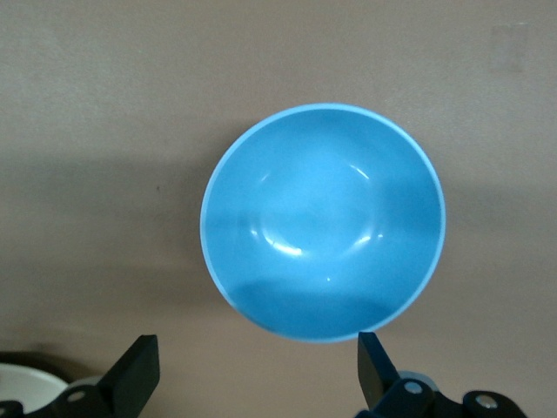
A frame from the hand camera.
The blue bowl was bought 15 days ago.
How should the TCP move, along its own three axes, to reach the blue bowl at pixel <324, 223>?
4 centimeters right; 5 centimeters up; 8 centimeters forward
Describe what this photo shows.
A shiny blue bowl sits on a plain brownish-grey surface, seen from above. Black gripper parts reach in from the bottom edge, and part of a white rounded object shows in the lower left corner.
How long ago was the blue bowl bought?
It was bought 15 days ago.
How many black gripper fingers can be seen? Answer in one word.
Two
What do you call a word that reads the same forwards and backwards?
It is called a palindrome.
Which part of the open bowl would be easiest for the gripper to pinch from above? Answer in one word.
Rim
